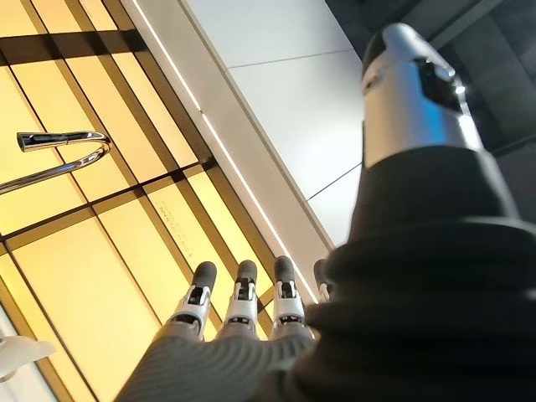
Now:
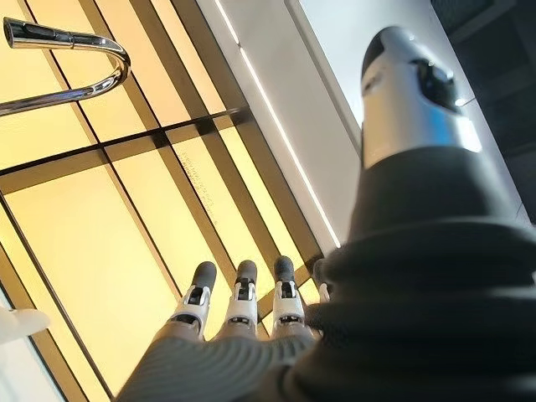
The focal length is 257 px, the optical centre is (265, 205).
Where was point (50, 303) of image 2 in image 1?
[52, 335]
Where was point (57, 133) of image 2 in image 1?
[54, 197]
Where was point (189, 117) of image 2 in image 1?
[165, 171]
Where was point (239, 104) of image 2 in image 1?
[207, 155]
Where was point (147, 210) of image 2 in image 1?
[130, 252]
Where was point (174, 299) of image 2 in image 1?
[155, 325]
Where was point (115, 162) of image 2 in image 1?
[100, 215]
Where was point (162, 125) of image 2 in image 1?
[139, 181]
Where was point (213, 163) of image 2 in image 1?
[186, 206]
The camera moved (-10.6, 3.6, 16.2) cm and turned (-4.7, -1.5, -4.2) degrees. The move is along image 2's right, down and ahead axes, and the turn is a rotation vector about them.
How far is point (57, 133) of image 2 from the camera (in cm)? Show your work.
In image 1: (54, 197)
Lens distortion: small
Without the rotation = (54, 197) rotated by (4.7, 1.5, 4.2) degrees = (65, 161)
Parallax in y = 161 - 133 = 28 px
Pixels from centre = 161 - 205 = -44 px
Depth = (focal length * move down - pixels from centre * move ahead) / parallax = (257 * 3.6 - (-44) * 16.2) / 28 = (925.2 - (-712.8)) / 28 = 1638 / 28 = 58.5 cm
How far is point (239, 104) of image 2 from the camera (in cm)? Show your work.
In image 1: (207, 155)
Lens distortion: small
Without the rotation = (207, 155) rotated by (4.7, 1.5, 4.2) degrees = (218, 129)
Parallax in y = 129 - 104 = 25 px
Pixels from centre = 129 - 205 = -76 px
Depth = (focal length * move down - pixels from centre * move ahead) / parallax = (257 * 3.6 - (-76) * 16.2) / 25 = (925.2 - (-1231.2)) / 25 = 2156.4 / 25 = 86.3 cm
